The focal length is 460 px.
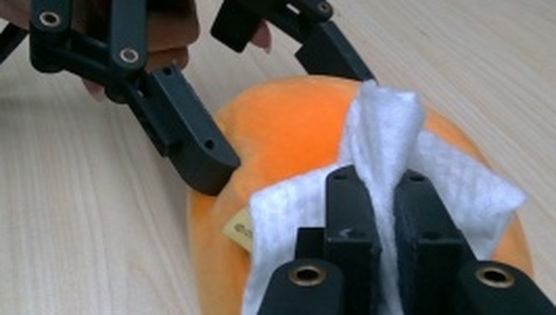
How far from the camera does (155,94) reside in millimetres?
143

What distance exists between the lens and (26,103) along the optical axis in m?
0.31

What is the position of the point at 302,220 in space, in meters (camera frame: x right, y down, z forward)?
(0.005, 0.013, 0.095)

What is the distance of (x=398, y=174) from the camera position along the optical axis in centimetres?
9.3

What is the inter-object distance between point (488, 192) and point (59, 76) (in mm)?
313

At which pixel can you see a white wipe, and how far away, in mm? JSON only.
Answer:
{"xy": [387, 149], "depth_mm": 94}

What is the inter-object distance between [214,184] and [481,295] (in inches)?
3.20

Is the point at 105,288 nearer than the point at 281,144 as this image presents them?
No

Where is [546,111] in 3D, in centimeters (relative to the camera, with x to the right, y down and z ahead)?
(20.0, -3.4, 31.9)

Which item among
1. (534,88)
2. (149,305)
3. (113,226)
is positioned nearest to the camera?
(149,305)

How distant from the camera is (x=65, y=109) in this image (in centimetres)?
30.9

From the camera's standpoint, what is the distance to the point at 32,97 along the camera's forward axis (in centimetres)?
31.8

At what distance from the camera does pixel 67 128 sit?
0.969 feet

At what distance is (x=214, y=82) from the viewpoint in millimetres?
334

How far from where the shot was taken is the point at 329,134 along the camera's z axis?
0.12 metres

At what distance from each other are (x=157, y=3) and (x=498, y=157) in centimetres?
22.0

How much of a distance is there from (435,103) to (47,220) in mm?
255

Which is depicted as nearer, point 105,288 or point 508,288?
point 508,288
